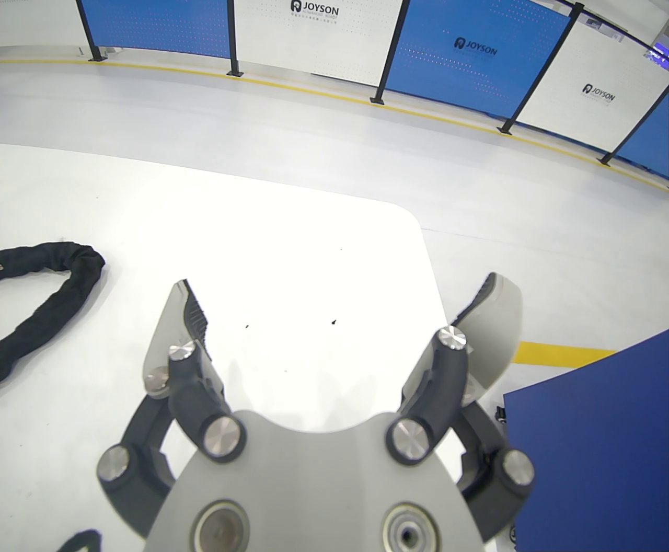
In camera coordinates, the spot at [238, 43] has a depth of 85.5 in.
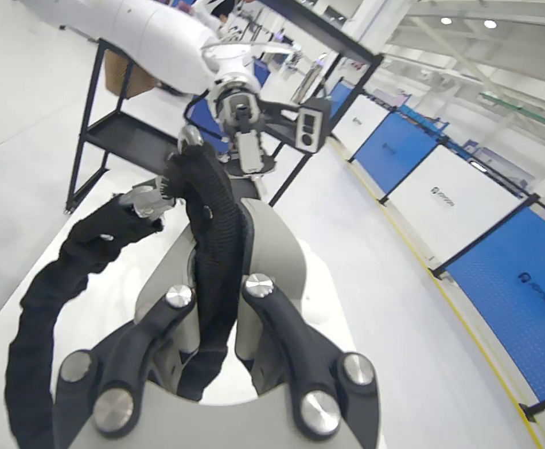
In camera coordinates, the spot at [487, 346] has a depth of 102.9 in.
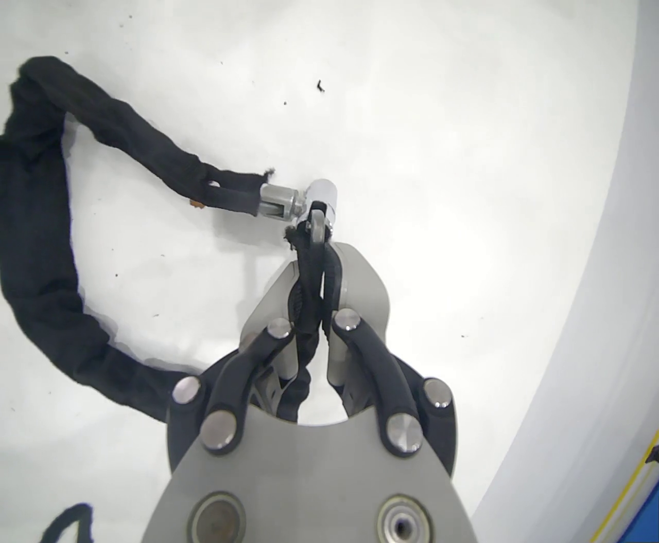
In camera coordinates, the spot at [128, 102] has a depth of 5.2 in.
